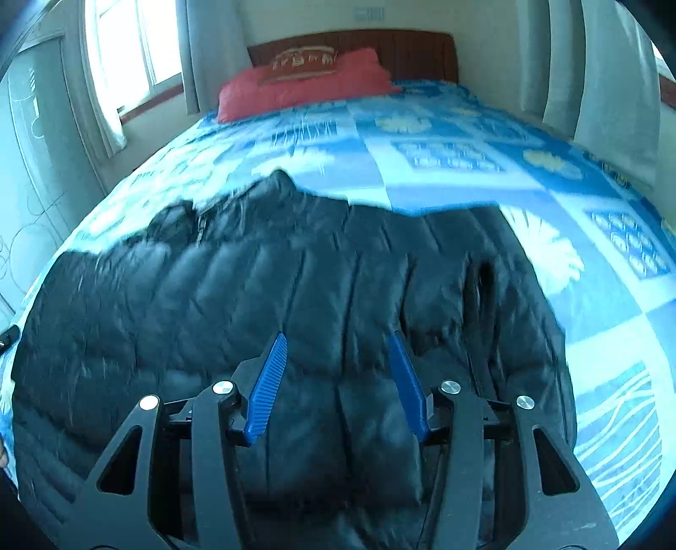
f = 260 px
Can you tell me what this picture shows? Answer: A black quilted jacket lies on a bed with a blue patterned cover and red pillows, with an open gripper in front of it.
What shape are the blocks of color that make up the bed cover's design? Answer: They are roughly square, like a checkerboard.
What's the depth to the blue patterned bedspread at column 444, row 169? Answer: 33.3 cm
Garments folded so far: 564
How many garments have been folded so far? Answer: 564 garments
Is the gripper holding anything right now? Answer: No, its jaws are open and empty.
